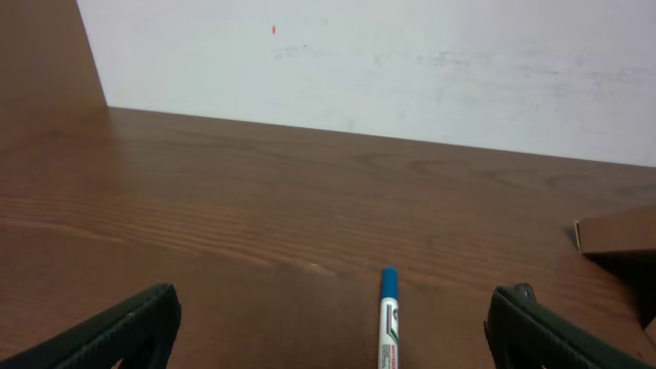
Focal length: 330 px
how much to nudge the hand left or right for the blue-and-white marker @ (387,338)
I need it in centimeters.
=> 4 centimeters right.
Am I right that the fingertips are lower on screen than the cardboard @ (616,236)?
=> Yes.
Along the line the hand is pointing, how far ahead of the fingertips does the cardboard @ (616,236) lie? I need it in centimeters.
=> About 20 centimeters along the axis.
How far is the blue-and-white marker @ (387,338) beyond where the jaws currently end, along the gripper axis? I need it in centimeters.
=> Something like 10 centimeters.
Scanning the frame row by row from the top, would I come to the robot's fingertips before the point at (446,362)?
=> Yes.
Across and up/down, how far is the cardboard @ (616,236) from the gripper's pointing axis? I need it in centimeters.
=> Move 28 centimeters right and 11 centimeters down.
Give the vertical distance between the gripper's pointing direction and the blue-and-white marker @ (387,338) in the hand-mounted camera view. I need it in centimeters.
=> Shift 14 centimeters down to line up.
